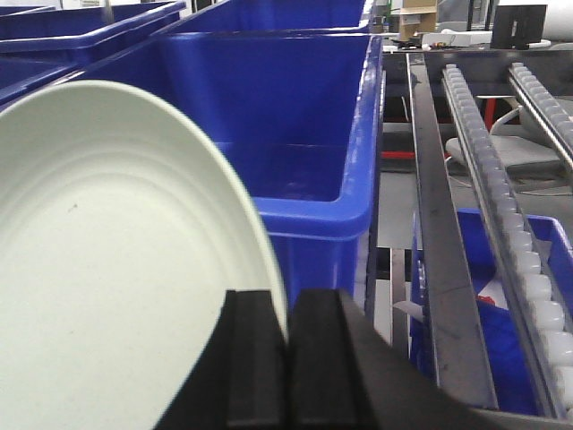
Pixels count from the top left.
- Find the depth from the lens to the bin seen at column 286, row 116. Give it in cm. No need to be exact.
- approximately 73 centimeters
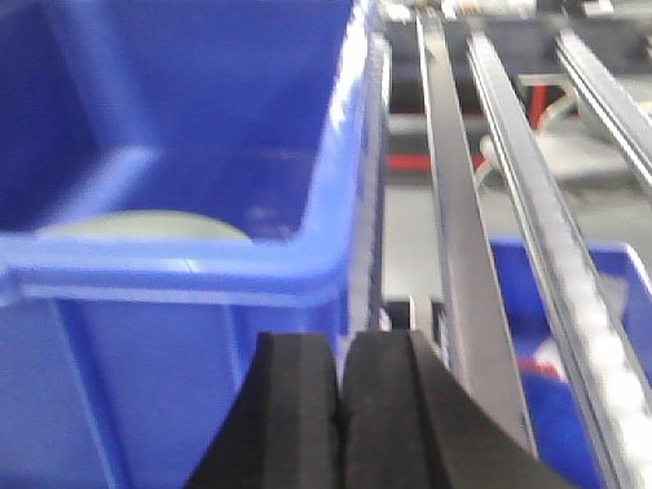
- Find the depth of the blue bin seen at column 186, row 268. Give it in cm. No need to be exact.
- approximately 23 centimeters
